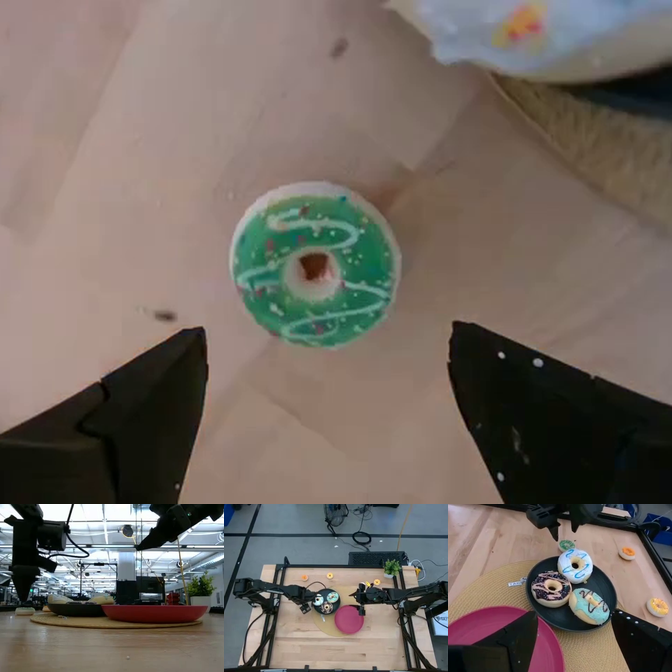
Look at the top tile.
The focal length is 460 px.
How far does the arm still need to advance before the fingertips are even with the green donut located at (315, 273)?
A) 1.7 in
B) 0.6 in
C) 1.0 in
C
